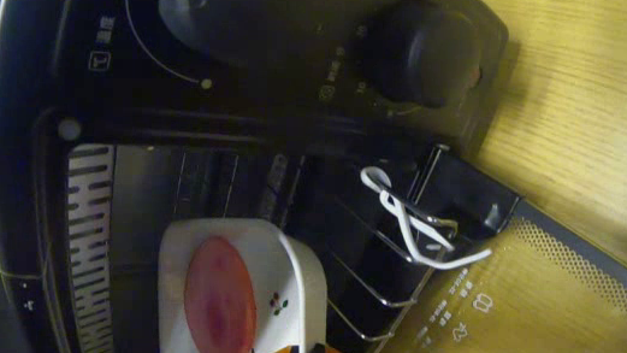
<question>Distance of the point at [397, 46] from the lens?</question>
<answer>The camera is 4.2 inches from the point at [397, 46].</answer>
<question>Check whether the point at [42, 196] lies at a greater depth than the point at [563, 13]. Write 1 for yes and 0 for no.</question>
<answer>0</answer>
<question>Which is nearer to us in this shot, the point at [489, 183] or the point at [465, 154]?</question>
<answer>It's the point at [489, 183].</answer>
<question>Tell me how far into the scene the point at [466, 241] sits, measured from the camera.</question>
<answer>Close to 5.2 inches.</answer>
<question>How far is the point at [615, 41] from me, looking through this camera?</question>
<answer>About 5.0 inches from the camera.</answer>
